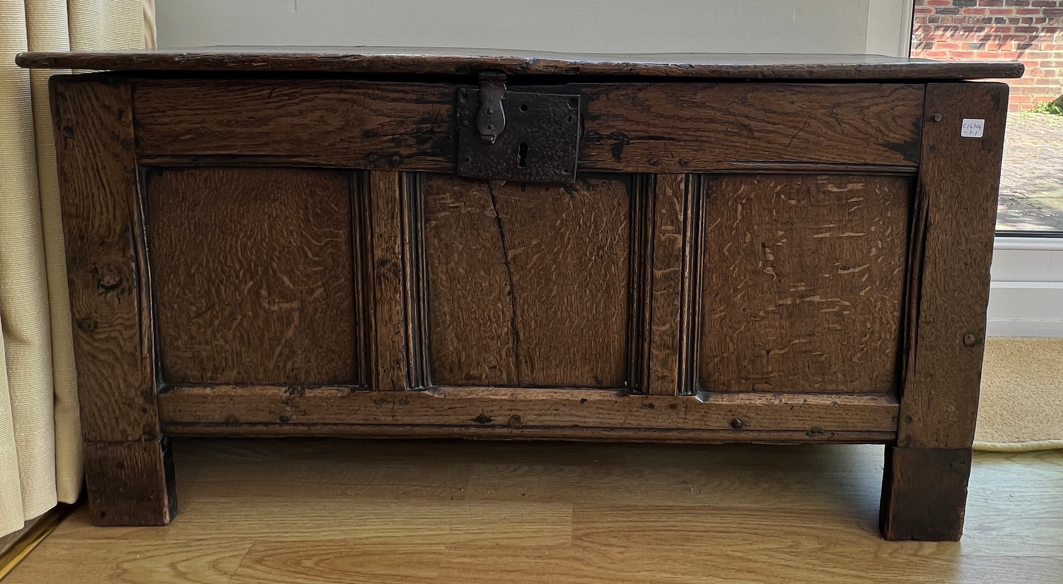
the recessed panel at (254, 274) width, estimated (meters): 0.3
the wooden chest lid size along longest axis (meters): 1.2
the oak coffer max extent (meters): 1.1
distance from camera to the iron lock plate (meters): 1.6
